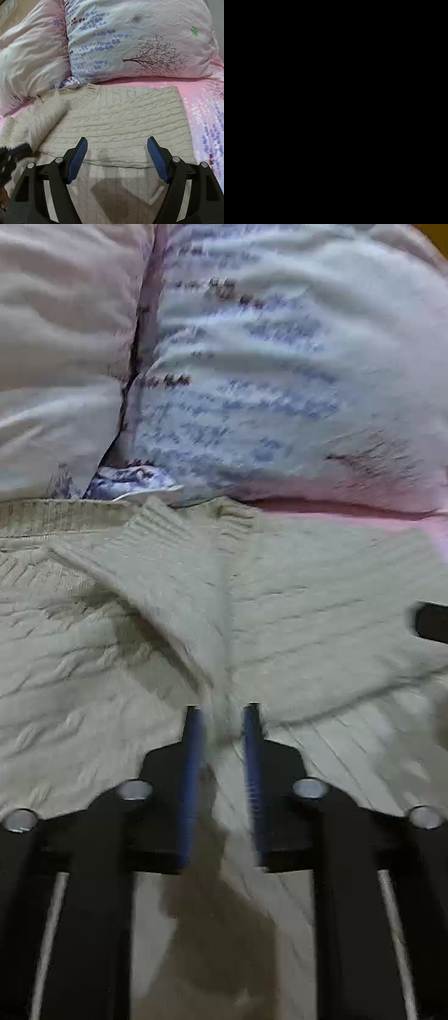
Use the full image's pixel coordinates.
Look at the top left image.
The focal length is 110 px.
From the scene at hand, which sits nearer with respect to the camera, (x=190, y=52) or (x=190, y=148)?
(x=190, y=148)

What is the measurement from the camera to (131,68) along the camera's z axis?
8.12 inches

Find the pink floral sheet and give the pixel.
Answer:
(221, 120)

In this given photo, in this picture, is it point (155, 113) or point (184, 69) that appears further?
point (184, 69)

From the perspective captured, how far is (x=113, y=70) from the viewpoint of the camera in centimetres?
21.6

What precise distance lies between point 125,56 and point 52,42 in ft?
0.647

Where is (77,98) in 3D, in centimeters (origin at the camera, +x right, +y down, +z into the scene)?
(-8.2, -3.3, 24.2)

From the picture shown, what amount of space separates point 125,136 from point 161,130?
0.053 metres

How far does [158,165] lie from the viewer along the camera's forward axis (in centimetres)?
7.7

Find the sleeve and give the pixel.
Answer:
(46, 116)

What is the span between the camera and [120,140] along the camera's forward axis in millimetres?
153

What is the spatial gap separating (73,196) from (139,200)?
0.093m

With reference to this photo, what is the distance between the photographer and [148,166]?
0.118 meters

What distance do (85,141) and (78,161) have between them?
1.18 inches

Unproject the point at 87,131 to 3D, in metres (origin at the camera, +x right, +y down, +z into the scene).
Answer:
(-0.043, 0.034, 0.176)

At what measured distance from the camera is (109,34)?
165 mm

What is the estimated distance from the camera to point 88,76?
0.775ft

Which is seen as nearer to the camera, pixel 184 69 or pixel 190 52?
pixel 190 52

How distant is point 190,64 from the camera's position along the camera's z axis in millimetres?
170
